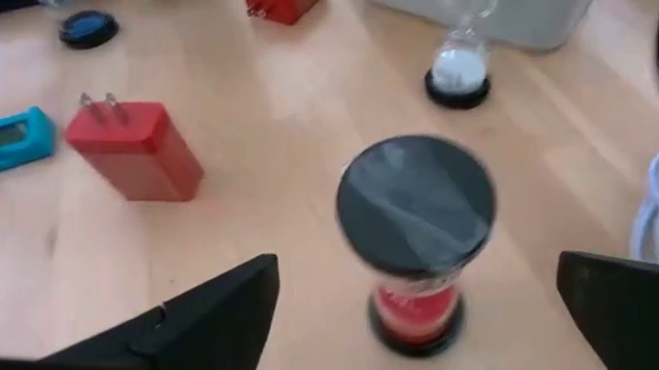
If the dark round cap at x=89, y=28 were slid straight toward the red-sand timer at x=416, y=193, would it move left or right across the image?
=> right
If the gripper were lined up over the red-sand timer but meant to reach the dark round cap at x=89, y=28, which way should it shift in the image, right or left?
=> left
